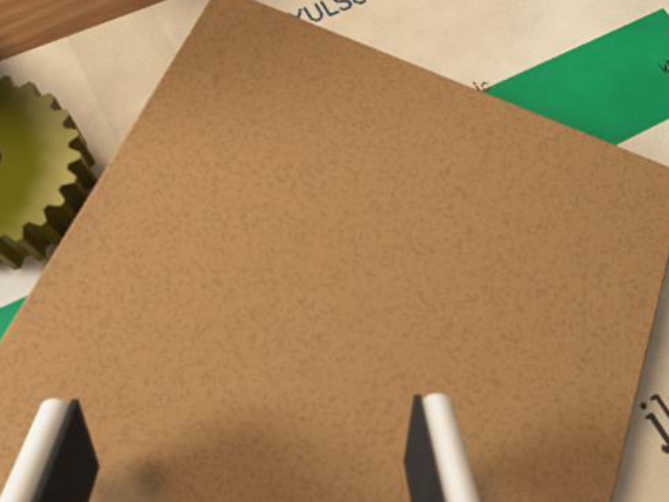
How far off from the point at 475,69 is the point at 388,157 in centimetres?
6.3

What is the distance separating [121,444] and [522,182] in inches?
4.98

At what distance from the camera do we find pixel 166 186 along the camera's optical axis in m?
0.159

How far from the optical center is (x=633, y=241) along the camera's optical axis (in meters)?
0.169

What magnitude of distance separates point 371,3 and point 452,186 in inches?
3.36

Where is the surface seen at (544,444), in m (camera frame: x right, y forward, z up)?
(0.051, 0.148, -0.048)

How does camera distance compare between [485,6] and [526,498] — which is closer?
[526,498]

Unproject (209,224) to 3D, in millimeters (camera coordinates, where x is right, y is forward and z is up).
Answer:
(-33, 157, 7)

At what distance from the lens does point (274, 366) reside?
0.147 m

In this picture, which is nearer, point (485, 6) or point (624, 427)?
point (624, 427)

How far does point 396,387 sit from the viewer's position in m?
0.148

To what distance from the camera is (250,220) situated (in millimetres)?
158

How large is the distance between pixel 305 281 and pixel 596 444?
0.271 feet

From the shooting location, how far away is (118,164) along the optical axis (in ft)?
0.523

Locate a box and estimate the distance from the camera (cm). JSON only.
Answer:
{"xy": [316, 326], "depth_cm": 15.1}

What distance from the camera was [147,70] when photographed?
194 mm

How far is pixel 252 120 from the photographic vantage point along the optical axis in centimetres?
16.8
